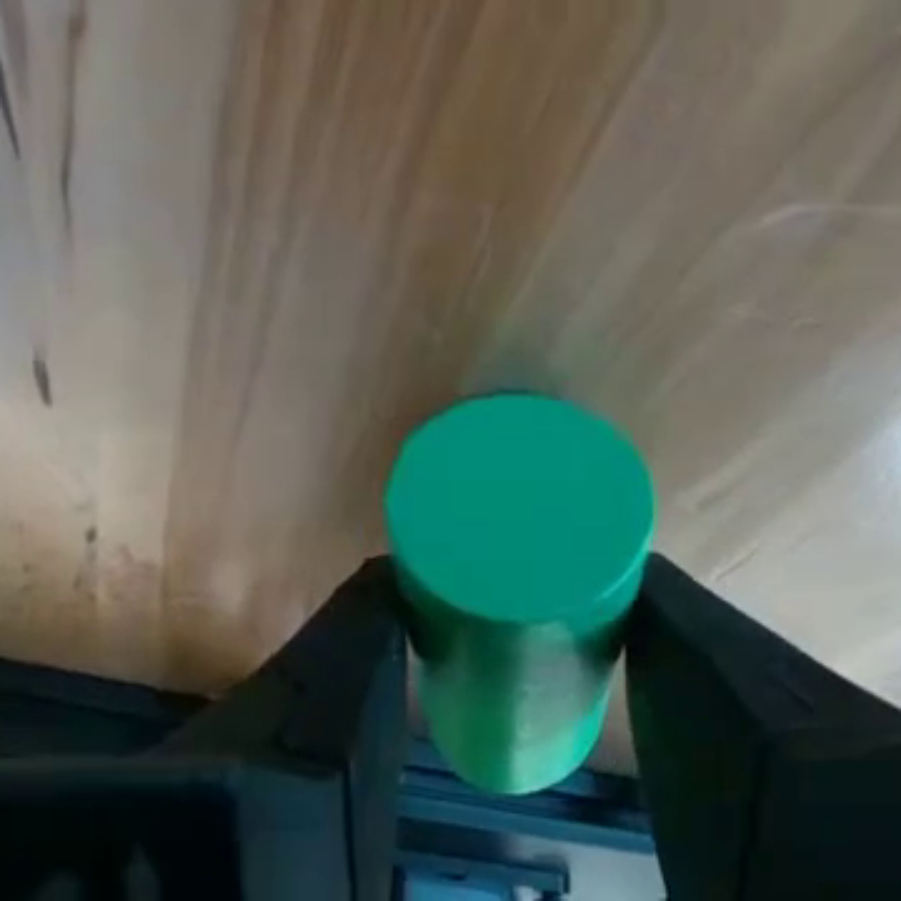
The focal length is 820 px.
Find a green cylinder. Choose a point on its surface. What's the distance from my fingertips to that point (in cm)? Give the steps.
Where the fingertips would meet: pixel (508, 589), depth ~ 10.9 cm
Green cylinder: pixel (521, 511), depth ~ 8.5 cm
Ahead = object depth - fingertip depth = 8.5 - 10.9 = -2.4 cm
Right of the fingertips ~ -0.1 cm
Down from the fingertips ~ -1.2 cm
Total distance = sqrt(ahead**2 + right**2 + down**2) = sqrt((-2.4)**2 + (-0.1)**2 + (-1.2)**2) = 2.7 cm
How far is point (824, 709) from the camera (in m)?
0.065
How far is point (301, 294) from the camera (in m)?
0.088
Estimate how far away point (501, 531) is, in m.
0.084
